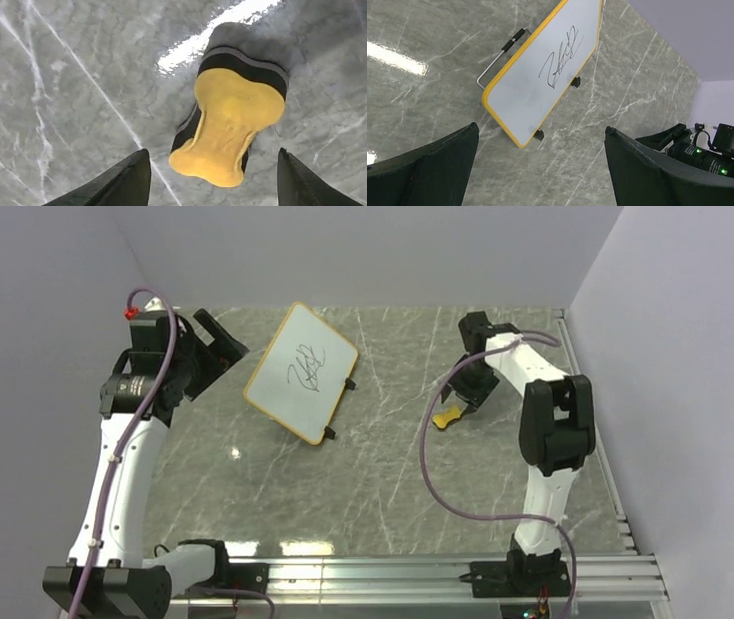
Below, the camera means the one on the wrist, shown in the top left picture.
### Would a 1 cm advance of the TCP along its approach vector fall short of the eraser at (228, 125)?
yes

